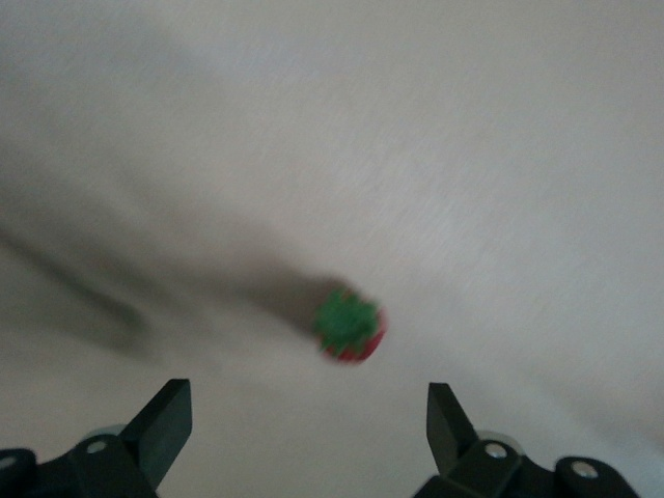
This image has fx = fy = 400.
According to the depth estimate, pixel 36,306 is 6.4 inches from the camera.
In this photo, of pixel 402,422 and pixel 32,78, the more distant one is pixel 402,422.
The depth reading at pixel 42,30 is 5.4 inches.
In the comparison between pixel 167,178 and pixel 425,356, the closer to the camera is pixel 167,178.
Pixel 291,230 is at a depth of 6.9 inches.
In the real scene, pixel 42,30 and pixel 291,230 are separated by 4.4 inches, point to point.
